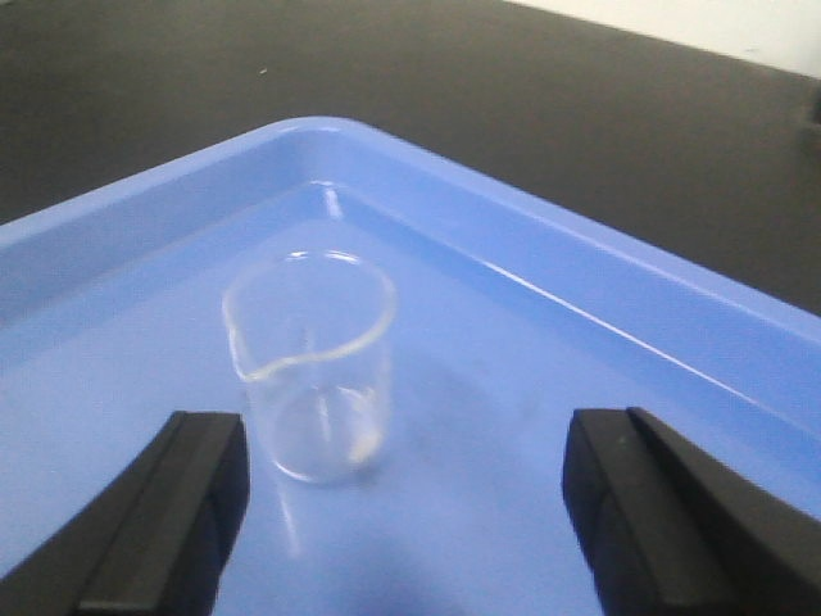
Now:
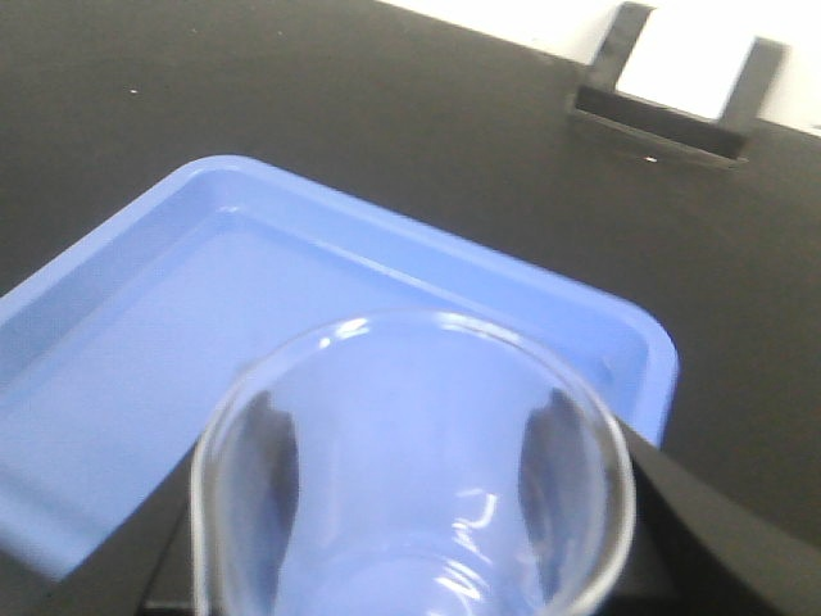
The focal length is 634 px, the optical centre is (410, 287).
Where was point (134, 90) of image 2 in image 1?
[264, 70]
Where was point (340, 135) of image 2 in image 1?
[481, 125]
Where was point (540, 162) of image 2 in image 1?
[755, 176]
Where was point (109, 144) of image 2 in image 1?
[217, 113]
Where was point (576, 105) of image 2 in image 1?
[810, 118]
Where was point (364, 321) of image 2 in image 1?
moved
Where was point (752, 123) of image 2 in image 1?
out of view
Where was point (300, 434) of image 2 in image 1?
moved
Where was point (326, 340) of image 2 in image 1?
moved
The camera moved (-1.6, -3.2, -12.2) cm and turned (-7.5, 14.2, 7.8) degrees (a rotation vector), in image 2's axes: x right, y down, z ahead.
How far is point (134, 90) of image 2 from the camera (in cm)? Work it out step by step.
In image 1: (264, 70)
Lens distortion: small
With the camera's turn undone = (264, 70) rotated by (7.5, -14.2, -7.8) degrees = (30, -19)
Disparity in y = -19 − 90 = -109 px
Pixels from centre = -19 − 287 = -306 px
Depth = (focal length × move down − pixels from centre × move ahead) / disparity = (634 × (-3.2) − (-306) × (-12.2)) / (-109) = (-2028.8 − 3733.2) / (-109) = -5762 / (-109) = 52.9 cm
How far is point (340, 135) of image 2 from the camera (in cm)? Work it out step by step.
In image 1: (481, 125)
Lens distortion: small
With the camera's turn undone = (481, 125) rotated by (7.5, -14.2, -7.8) degrees = (293, 34)
Disparity in y = 34 − 135 = -101 px
Pixels from centre = 34 − 287 = -253 px
Depth = (focal length × move down − pixels from centre × move ahead) / disparity = (634 × (-3.2) − (-253) × (-12.2)) / (-101) = (-2028.8 − 3086.6) / (-101) = -5115.4 / (-101) = 50.6 cm
